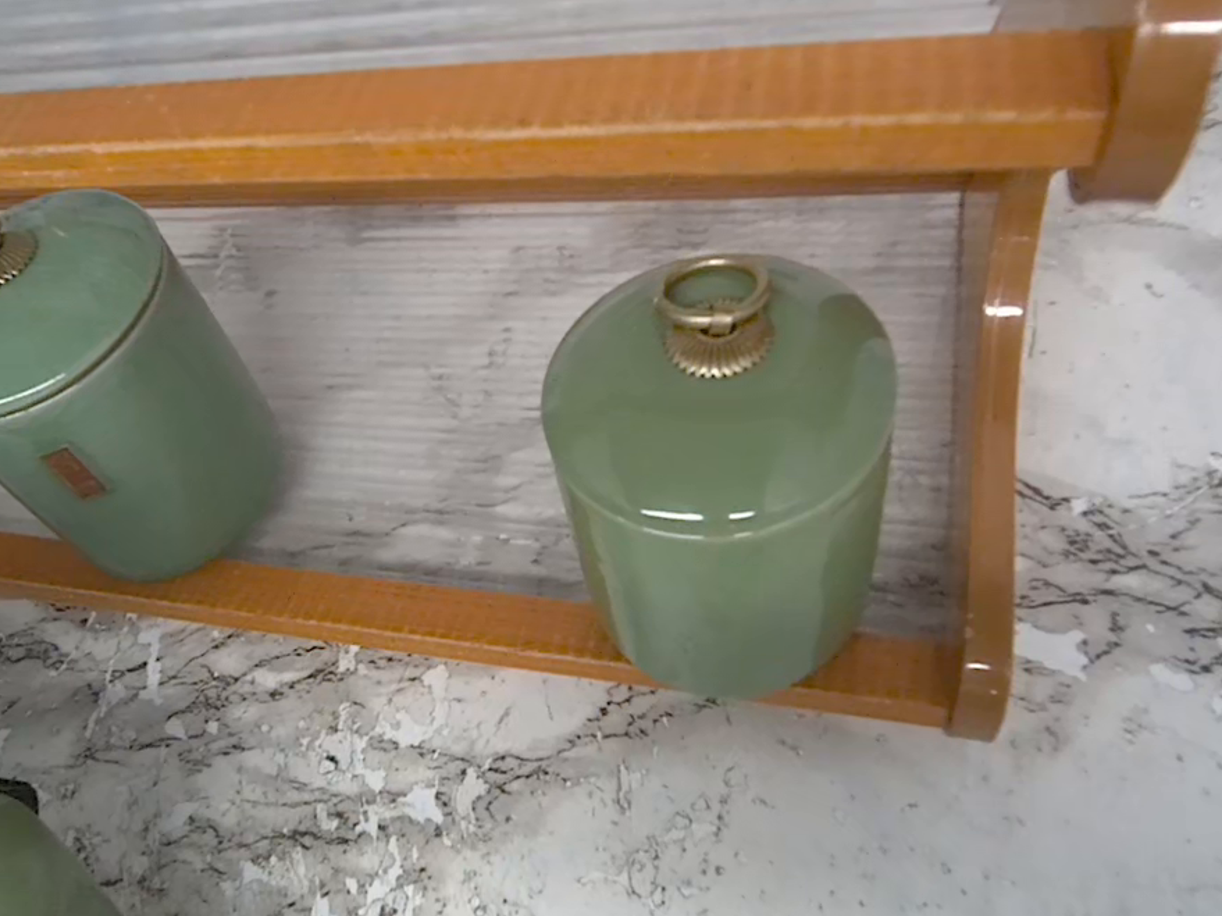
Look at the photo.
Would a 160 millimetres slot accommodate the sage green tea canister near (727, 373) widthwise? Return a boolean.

True

